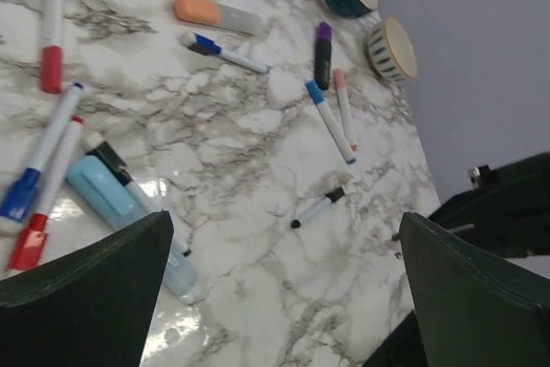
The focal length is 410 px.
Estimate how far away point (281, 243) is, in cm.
41.0
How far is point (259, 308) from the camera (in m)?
0.36
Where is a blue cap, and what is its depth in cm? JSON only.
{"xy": [21, 196], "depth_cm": 23.2}
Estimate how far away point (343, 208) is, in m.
0.52
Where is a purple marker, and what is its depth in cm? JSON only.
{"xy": [324, 31], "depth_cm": 57.3}
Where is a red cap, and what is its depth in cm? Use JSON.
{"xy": [28, 249], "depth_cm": 22.9}
